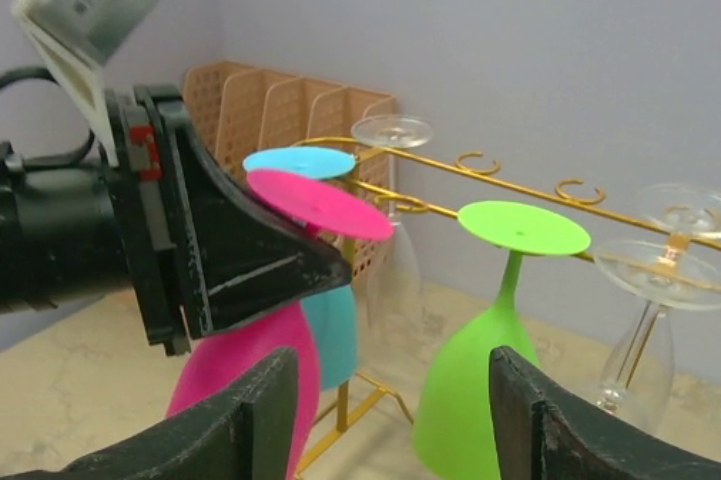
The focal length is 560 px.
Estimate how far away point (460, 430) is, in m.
0.35
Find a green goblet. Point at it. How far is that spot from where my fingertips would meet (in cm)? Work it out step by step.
Where the fingertips would meet: at (392, 357), depth ≈ 15.0 cm
Green goblet: at (452, 429), depth ≈ 34.9 cm
Ahead = object depth - fingertip depth = 34.9 - 15.0 = 19.9 cm
Right of the fingertips ≈ 3.6 cm
Down from the fingertips ≈ 6.6 cm
Distance = √(ahead² + right² + down²) = √(19.9² + 3.6² + 6.6²) = 21.3 cm
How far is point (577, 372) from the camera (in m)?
0.74
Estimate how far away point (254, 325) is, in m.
0.27
